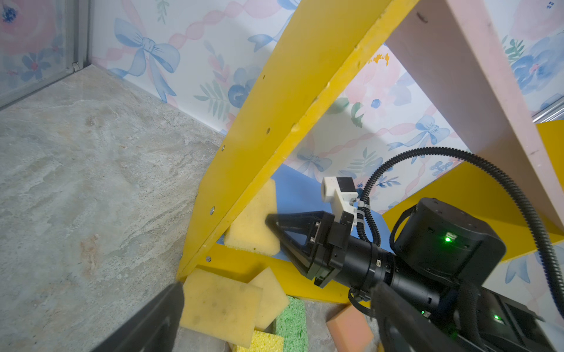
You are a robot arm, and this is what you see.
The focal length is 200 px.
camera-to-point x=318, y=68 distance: 150 mm
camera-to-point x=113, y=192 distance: 331 mm
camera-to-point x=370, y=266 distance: 221 mm
